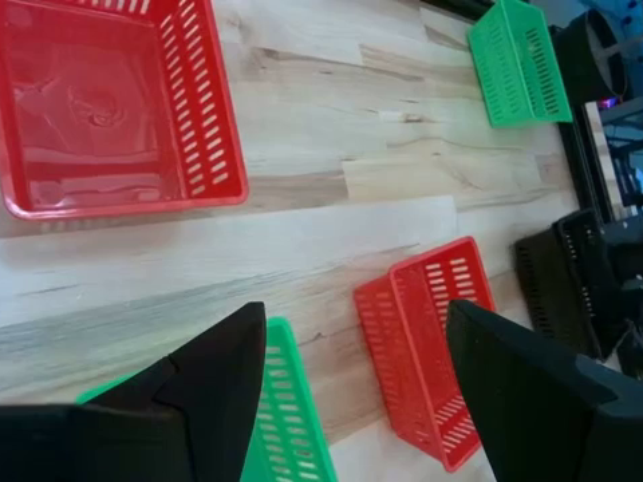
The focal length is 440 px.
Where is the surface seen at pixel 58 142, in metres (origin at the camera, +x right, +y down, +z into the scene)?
(-0.148, -0.055, 0.240)

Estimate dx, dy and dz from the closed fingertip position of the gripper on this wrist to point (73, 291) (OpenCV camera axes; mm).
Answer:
(-144, 7, 123)

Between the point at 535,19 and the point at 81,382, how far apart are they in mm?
649

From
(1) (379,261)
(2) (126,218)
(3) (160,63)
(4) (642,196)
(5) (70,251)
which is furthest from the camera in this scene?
(4) (642,196)

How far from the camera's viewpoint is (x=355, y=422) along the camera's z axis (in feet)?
1.093

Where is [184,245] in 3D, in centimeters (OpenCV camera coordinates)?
(-8.8, 0.3, 27.5)

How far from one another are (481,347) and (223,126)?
0.670ft

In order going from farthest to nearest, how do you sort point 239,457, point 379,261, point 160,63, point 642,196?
point 642,196 → point 379,261 → point 160,63 → point 239,457

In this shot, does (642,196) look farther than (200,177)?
Yes

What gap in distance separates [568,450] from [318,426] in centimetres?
20.0

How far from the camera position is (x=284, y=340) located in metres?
0.245

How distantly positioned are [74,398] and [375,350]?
0.211m

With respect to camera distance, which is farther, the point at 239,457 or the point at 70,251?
the point at 70,251

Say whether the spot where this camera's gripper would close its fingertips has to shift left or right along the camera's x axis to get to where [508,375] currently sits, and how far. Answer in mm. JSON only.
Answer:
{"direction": "right", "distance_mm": 25}

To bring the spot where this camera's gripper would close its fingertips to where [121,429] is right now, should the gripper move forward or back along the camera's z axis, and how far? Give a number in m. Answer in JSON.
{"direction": "back", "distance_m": 0.067}

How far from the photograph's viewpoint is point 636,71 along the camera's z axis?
2566mm

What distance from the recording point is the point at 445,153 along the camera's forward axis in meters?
0.474

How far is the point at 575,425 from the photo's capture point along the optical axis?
6.1 cm

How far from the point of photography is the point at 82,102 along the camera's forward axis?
25.2cm

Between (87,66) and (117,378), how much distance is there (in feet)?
0.605

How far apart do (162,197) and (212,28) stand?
0.342ft

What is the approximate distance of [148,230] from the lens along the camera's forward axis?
0.863 feet

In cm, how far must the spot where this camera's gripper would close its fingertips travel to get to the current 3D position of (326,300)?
22.9

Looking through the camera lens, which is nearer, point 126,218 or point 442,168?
point 126,218

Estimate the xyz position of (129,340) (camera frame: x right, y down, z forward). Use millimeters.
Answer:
(-110, 57, 245)

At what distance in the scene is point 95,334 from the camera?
0.771 ft

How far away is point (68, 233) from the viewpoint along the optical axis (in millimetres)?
237
